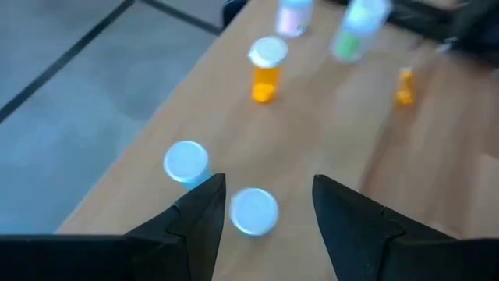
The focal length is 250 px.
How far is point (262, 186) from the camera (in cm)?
21.6
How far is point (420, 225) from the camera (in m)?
0.065
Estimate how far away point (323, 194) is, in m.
0.094
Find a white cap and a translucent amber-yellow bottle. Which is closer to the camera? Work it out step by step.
White cap: at (253, 204), depth ≈ 15.1 cm
Translucent amber-yellow bottle: at (267, 54), depth ≈ 20.0 cm
Comparison: 15.1 < 20.0
Closer to the camera: white cap
